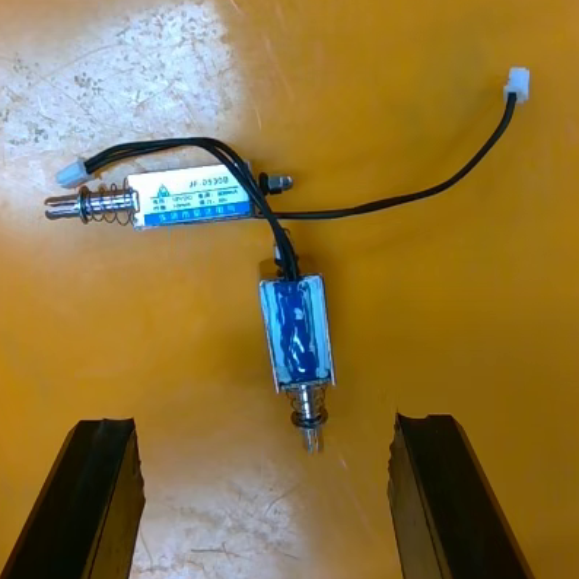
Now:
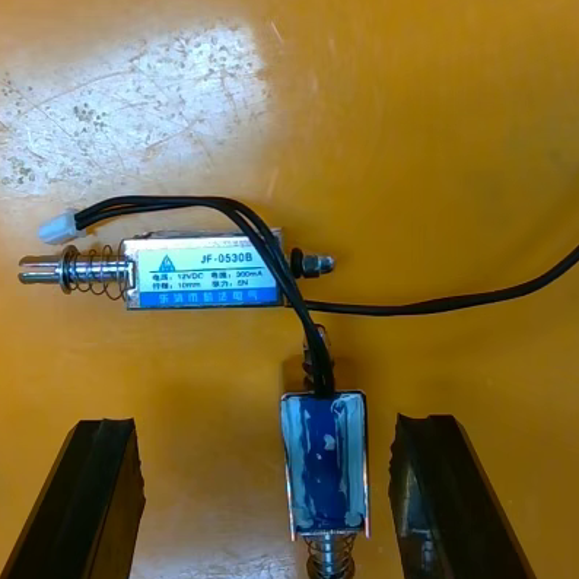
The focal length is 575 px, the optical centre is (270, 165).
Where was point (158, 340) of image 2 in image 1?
[159, 257]
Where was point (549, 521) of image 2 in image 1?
[473, 367]
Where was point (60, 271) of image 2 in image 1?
[78, 206]
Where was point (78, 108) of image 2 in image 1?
[77, 77]
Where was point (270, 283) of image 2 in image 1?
[244, 198]
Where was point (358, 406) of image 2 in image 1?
[318, 285]
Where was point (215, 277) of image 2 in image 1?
[201, 197]
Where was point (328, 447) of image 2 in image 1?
[298, 317]
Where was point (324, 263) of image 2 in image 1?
[285, 181]
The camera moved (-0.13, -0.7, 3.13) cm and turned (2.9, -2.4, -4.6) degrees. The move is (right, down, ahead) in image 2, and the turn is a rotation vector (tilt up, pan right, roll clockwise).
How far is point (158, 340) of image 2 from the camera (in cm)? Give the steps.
Match in image 1: (159, 257)
Lens distortion: small
With the camera's turn undone = (159, 257) rotated by (-2.9, 2.4, 4.6) degrees = (175, 278)
Shift in y = 278 - 340 = -62 px
Pixels from centre = 278 - 165 = 113 px
Depth = (focal length * move down - pixels from centre * move ahead) / shift = (575 * (-0.7) - 113 * 3.13) / (-62) = (-402.5 - 353.69) / (-62) = -756.19 / (-62) = 12.2 cm
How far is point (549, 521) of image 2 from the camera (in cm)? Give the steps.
Match in image 1: (473, 367)
Lens distortion: too large to triangulate
Depth by eye ~ 11.7 cm
